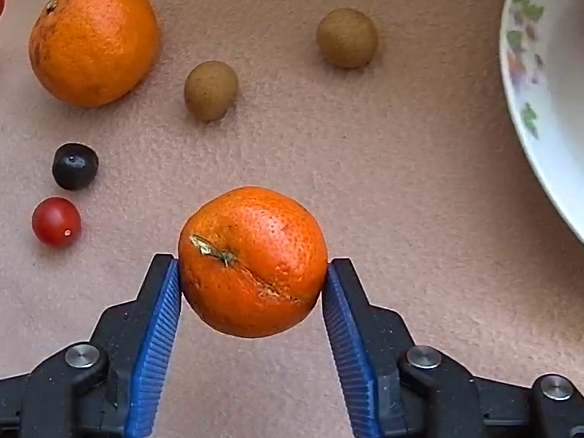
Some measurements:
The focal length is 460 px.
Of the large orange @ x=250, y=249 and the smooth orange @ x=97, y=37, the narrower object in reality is the large orange.
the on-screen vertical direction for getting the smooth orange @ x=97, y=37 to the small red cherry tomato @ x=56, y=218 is down
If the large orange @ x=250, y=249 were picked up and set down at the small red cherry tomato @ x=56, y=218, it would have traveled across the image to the left.
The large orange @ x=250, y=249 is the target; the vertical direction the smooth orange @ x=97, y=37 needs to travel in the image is down.
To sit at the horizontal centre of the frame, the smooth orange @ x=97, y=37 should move right.
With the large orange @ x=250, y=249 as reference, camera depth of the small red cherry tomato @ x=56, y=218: farther.
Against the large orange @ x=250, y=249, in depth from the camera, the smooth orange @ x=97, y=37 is farther.
